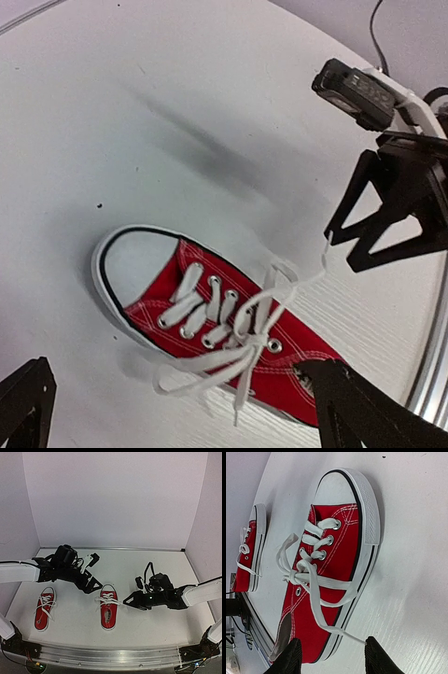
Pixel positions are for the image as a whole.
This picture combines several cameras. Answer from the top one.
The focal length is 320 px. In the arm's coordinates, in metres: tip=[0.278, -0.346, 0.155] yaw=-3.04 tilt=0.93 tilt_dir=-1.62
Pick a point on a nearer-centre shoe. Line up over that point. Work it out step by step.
Nearer-centre shoe: pixel (219, 322)
Where the gripper would land: (152, 372)
Gap right in the picture: about 0.043 m
Gap up in the picture: about 0.036 m
Picture right, in the arm's axes = (cos(yaw), sin(yaw)) = (cos(-3.04), sin(-3.04)) = (-0.995, -0.101)
Picture up, in the arm's axes = (-sin(yaw), cos(yaw)) = (0.101, -0.995)
Move = gap right * picture right + gap up * picture up = 0.043 * (-0.995, -0.101) + 0.036 * (0.101, -0.995) = (-0.039, -0.040) m
New position = tip + move = (0.278, -0.346) + (-0.039, -0.040) = (0.239, -0.386) m
Length of the move = sqrt((-0.039)^2 + (-0.040)^2) = 0.056 m
Lined up before moving (within 0.02 m)? 0.056 >= 0.02, so no
